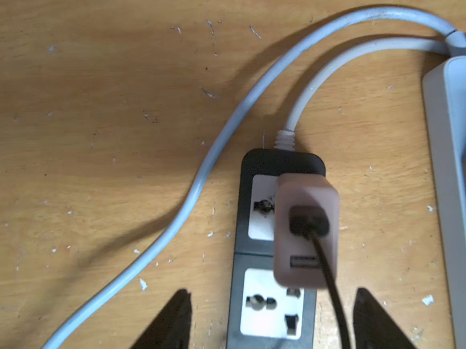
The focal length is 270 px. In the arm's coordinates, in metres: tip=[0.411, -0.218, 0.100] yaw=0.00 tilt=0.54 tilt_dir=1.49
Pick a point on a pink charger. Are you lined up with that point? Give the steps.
Pink charger: at (305, 276)
Going straight down, the gripper lands at: (261, 253)
Offset right in the picture: about 0.016 m
Offset up in the picture: about 0.004 m
Picture right, in the arm's axes = (cos(yaw), sin(yaw)) = (cos(0.00), sin(0.00)) = (1.000, 0.000)
Picture up, in the arm's axes = (-sin(yaw), cos(yaw)) = (0.000, 1.000)
Move = offset right * picture right + offset up * picture up = 0.016 * (1.000, 0.000) + 0.004 * (0.000, 1.000) = (0.016, 0.004) m
Target = tip + move = (0.411, -0.218) + (0.016, 0.004) = (0.427, -0.214) m
Length of the move = sqrt(0.016^2 + 0.004^2) = 0.016 m
Lined up (within 0.02 m)? 0.016 < 0.02, so yes
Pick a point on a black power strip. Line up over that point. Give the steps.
Black power strip: at (271, 346)
Going straight down, the gripper lands at: (261, 253)
Offset right in the picture: about 0.005 m
Offset up in the picture: about -0.048 m
Picture right, in the arm's axes = (cos(yaw), sin(yaw)) = (cos(0.00), sin(0.00)) = (1.000, 0.000)
Picture up, in the arm's axes = (-sin(yaw), cos(yaw)) = (0.000, 1.000)
Move = offset right * picture right + offset up * picture up = 0.005 * (1.000, 0.000) + (-0.048) * (0.000, 1.000) = (0.005, -0.048) m
Target = tip + move = (0.411, -0.218) + (0.005, -0.048) = (0.416, -0.266) m
Length of the move = sqrt(0.005^2 + (-0.048)^2) = 0.048 m
Lined up before the move (within 0.02 m)? 0.048 >= 0.02, so no
